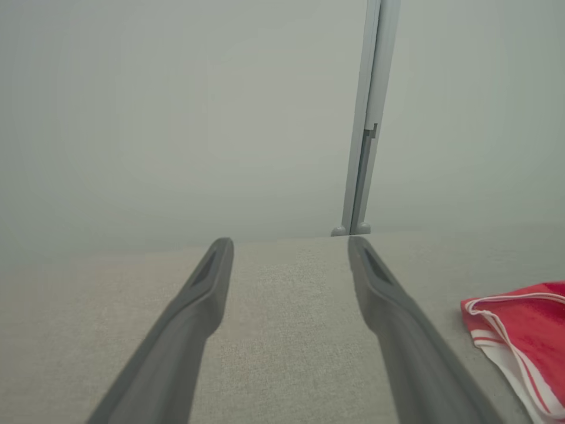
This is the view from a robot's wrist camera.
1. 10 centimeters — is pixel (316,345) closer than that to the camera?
No
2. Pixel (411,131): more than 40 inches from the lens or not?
No
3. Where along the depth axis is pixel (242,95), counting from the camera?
Pixel (242,95) sits about 54.7 centimeters away.
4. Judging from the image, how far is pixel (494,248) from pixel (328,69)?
Best guess: 41.9 centimeters.
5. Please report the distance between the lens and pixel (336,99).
Maybe 57.2 centimeters.
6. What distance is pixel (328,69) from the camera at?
Around 54.6 centimeters.
